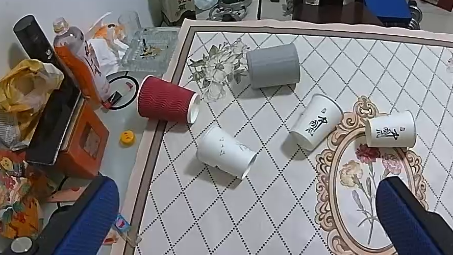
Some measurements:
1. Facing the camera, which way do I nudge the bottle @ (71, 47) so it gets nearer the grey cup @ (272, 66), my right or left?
left
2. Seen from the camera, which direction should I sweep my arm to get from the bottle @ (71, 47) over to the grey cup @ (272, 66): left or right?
right
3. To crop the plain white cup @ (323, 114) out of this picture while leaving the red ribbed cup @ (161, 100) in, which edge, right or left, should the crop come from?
right
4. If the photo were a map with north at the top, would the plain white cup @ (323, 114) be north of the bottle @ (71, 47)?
no
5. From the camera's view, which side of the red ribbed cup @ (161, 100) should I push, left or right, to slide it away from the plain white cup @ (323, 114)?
right
